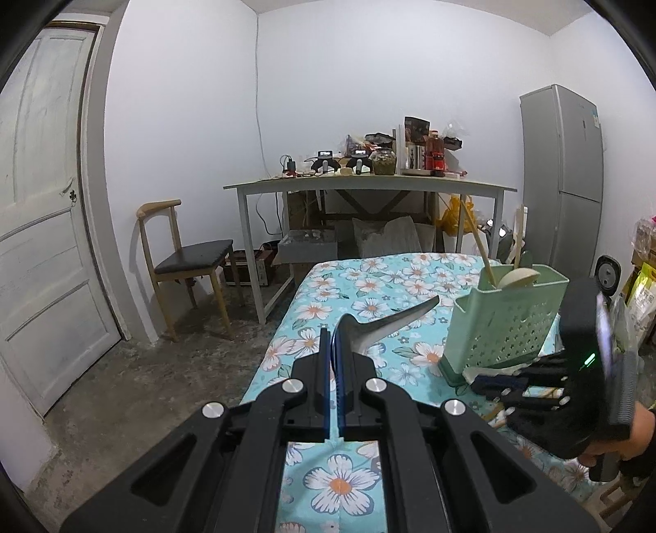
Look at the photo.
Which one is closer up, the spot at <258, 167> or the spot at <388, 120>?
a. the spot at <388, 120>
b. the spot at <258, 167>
a
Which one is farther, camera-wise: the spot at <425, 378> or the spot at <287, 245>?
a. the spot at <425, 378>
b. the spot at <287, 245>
b
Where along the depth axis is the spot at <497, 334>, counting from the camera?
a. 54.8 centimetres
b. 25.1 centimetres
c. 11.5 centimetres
b
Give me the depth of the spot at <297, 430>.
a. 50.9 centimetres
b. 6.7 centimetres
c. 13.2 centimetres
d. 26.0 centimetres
b
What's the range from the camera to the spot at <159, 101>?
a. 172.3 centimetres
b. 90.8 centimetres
b
